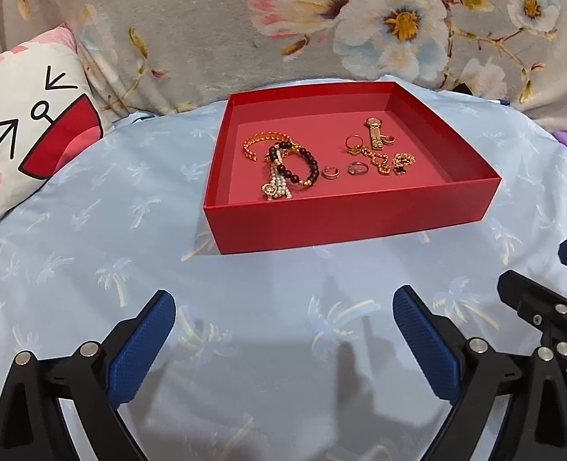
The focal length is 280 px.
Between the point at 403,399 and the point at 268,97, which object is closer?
the point at 403,399

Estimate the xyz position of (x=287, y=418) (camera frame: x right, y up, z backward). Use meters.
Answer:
(0.002, -0.098, -0.119)

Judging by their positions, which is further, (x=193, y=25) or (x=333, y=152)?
(x=193, y=25)

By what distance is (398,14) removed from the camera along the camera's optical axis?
325 millimetres

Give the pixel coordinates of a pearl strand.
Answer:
[279, 187]

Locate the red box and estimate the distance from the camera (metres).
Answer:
(349, 214), 0.188 metres

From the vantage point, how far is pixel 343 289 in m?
0.18

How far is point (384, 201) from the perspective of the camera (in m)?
0.18

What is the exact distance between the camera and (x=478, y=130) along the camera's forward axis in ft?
1.04

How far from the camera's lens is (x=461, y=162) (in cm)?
23.1

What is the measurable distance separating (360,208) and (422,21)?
0.42 metres

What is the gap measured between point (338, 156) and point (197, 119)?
9.73 inches

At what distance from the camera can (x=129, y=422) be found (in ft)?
0.36

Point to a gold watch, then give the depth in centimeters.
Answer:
(376, 129), 32.2 centimeters

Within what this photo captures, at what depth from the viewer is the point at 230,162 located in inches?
11.26

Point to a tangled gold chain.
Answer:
[378,158]

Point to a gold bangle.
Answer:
[262,137]

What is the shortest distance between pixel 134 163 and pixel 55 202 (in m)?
0.14

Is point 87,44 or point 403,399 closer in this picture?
point 403,399

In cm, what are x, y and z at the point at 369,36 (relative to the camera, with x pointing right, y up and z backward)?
(15.0, 32.9, -37.0)

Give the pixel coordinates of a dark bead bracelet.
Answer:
[304, 163]

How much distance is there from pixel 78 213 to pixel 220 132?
0.20 meters

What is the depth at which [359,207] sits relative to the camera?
18.4 centimetres
